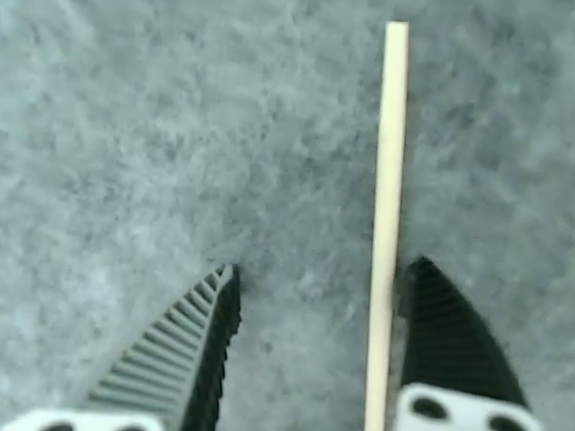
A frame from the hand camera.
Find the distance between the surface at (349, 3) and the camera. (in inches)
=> The surface at (349, 3) sits about 4.2 in away.
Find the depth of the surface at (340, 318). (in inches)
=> It's 5.4 in away.
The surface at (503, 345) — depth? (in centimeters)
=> Its depth is about 13.6 cm.
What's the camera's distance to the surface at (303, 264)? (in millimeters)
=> 130 mm.
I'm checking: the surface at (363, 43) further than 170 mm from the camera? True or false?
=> false
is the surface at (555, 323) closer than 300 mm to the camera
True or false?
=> true
